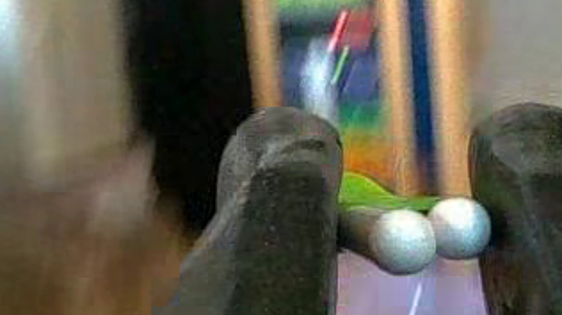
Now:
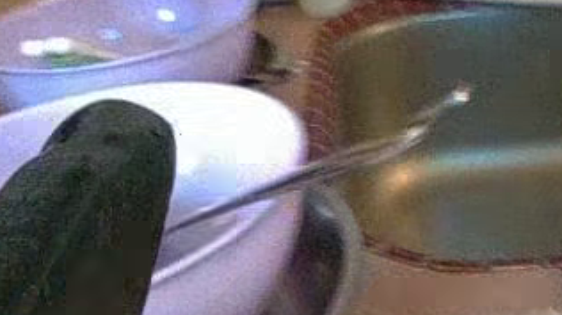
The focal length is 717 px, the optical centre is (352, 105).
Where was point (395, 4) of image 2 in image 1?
out of view
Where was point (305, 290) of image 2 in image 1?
out of view
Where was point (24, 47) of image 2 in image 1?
out of view
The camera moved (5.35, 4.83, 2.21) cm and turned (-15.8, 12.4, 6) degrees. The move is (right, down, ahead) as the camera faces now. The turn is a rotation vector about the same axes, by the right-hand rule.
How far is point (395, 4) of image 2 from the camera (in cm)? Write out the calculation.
Match in image 1: out of view, so can't triangulate
Depth ≈ 56.0 cm
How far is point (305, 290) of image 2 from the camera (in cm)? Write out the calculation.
Match in image 1: out of view, so can't triangulate
Depth ≈ 22.4 cm
